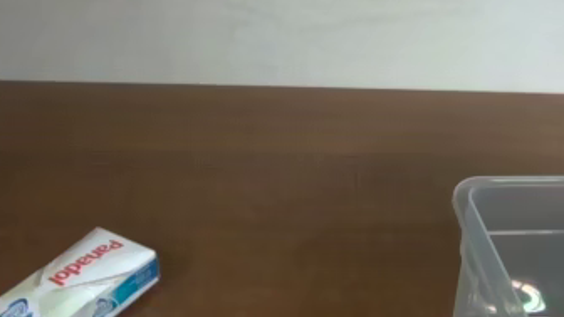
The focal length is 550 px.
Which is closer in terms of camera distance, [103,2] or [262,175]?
[262,175]

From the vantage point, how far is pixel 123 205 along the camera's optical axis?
43.5 centimetres

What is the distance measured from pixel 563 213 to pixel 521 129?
29.1 cm

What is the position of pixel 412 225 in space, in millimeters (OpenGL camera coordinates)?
(100, -51, -410)

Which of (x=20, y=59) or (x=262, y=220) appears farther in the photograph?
(x=20, y=59)

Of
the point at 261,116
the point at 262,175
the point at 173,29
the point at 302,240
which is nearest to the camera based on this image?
the point at 302,240

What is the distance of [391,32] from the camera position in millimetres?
611

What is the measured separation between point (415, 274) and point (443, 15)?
347 mm

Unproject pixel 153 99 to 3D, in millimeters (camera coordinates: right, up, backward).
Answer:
(-139, 65, -610)

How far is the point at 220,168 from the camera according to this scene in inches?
19.05

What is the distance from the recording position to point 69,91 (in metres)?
0.63

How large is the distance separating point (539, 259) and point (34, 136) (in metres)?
0.46

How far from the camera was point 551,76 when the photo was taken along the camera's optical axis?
0.62m

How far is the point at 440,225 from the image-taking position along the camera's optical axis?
16.13 inches

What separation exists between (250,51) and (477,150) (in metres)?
0.28

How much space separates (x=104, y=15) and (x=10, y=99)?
135 millimetres

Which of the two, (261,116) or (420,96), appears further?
(420,96)

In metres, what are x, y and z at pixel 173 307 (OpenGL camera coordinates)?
(-0.065, -0.091, -0.339)

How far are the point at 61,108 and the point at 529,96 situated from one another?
20.75 inches

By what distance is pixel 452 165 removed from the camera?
1.605ft

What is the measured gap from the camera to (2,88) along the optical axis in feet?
2.10

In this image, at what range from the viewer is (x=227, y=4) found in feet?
1.99

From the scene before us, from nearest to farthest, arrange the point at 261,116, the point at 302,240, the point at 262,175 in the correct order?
the point at 302,240 < the point at 262,175 < the point at 261,116
